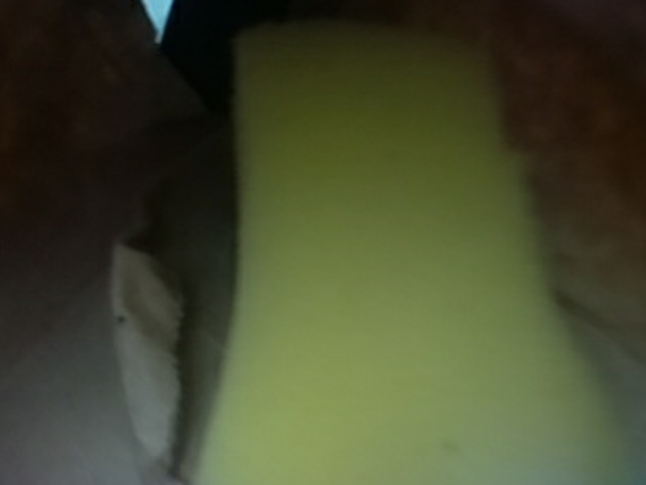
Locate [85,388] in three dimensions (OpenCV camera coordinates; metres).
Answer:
(-0.033, 0.020, 0.094)

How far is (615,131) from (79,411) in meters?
0.08

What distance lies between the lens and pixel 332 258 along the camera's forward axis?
0.09 meters

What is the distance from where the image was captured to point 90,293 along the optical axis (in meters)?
0.10

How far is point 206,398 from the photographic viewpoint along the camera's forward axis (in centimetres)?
8.4

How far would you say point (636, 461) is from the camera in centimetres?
8.7

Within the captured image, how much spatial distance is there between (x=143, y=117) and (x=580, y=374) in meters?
0.07

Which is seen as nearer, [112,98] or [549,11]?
[549,11]

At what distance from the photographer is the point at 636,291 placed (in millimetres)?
87

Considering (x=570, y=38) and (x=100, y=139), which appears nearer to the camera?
(x=570, y=38)

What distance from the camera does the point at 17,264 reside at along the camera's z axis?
0.322ft

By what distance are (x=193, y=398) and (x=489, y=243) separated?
4.2 cm

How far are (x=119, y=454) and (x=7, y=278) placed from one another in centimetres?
3.1

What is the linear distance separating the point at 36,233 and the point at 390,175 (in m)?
0.05

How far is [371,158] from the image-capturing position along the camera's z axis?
3.47 inches

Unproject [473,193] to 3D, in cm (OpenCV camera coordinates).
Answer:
(1.9, -0.6, 8.7)

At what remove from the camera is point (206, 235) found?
0.300 ft

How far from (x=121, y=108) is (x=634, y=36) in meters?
0.07

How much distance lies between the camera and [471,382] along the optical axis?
84 mm

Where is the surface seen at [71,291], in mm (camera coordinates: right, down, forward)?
(-37, 7, 98)
